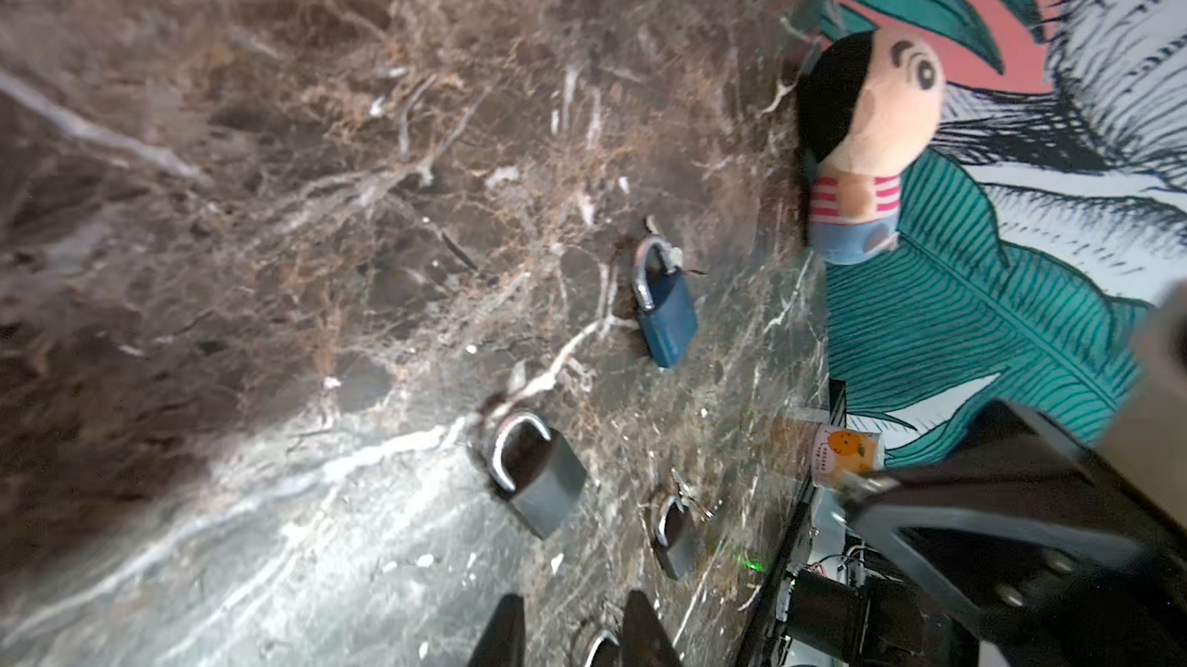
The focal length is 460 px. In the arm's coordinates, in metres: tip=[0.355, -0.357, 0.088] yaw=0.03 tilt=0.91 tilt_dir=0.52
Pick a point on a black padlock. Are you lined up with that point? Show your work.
Black padlock: pixel (543, 480)
Where the gripper would land if lowered vertically: (389, 520)
Offset right in the picture ≈ 0.055 m
Offset up in the picture ≈ 0.000 m
Picture right, in the arm's axes = (cos(yaw), sin(yaw)) = (cos(0.03), sin(0.03)) = (1.000, 0.030)
Picture up, in the arm's axes = (-sin(yaw), cos(yaw)) = (-0.030, 1.000)
Move = offset right * picture right + offset up * picture up = 0.055 * (1.000, 0.030) + 0.000 * (-0.030, 1.000) = (0.055, 0.002) m
New position = tip + move = (0.355, -0.357) + (0.055, 0.002) = (0.410, -0.355) m
Length of the move = sqrt(0.055^2 + 0.002^2) = 0.055 m
Lined up (within 0.02 m)? 0.055 >= 0.02, so no
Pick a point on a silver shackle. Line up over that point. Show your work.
Silver shackle: pixel (520, 415)
Where the gripper would land if lowered vertically: (389, 520)
Offset right in the picture ≈ 0.052 m
Offset up in the picture ≈ 0.023 m
Picture right, in the arm's axes = (cos(yaw), sin(yaw)) = (cos(0.03), sin(0.03)) = (1.000, 0.030)
Picture up, in the arm's axes = (-sin(yaw), cos(yaw)) = (-0.030, 1.000)
Move = offset right * picture right + offset up * picture up = 0.052 * (1.000, 0.030) + 0.023 * (-0.030, 1.000) = (0.051, 0.025) m
New position = tip + move = (0.355, -0.357) + (0.051, 0.025) = (0.406, -0.332) m
Length of the move = sqrt(0.051^2 + 0.025^2) = 0.057 m
Lined up to begin with (within 0.02 m)? 0.057 >= 0.02, so no
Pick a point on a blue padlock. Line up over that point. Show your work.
Blue padlock: pixel (665, 307)
Where the gripper would land if lowered vertically: (389, 520)
Offset right in the picture ≈ 0.137 m
Offset up in the picture ≈ 0.062 m
Picture right, in the arm's axes = (cos(yaw), sin(yaw)) = (cos(0.03), sin(0.03)) = (1.000, 0.030)
Picture up, in the arm's axes = (-sin(yaw), cos(yaw)) = (-0.030, 1.000)
Move = offset right * picture right + offset up * picture up = 0.137 * (1.000, 0.030) + 0.062 * (-0.030, 1.000) = (0.135, 0.066) m
New position = tip + move = (0.355, -0.357) + (0.135, 0.066) = (0.490, -0.291) m
Length of the move = sqrt(0.135^2 + 0.066^2) = 0.150 m
Lined up to begin with (within 0.02 m)? 0.150 >= 0.02, so no
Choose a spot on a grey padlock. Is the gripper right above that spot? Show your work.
Grey padlock: pixel (602, 656)
Where the gripper would land if lowered vertically: (389, 520)
Offset right in the picture ≈ 0.110 m
Offset up in the picture ≈ -0.101 m
Picture right, in the arm's axes = (cos(yaw), sin(yaw)) = (cos(0.03), sin(0.03)) = (1.000, 0.030)
Picture up, in the arm's axes = (-sin(yaw), cos(yaw)) = (-0.030, 1.000)
Move = offset right * picture right + offset up * picture up = 0.110 * (1.000, 0.030) + (-0.101) * (-0.030, 1.000) = (0.113, -0.098) m
New position = tip + move = (0.355, -0.357) + (0.113, -0.098) = (0.468, -0.455) m
Length of the move = sqrt(0.113^2 + (-0.098)^2) = 0.150 m
Lined up (within 0.02 m)? 0.150 >= 0.02, so no
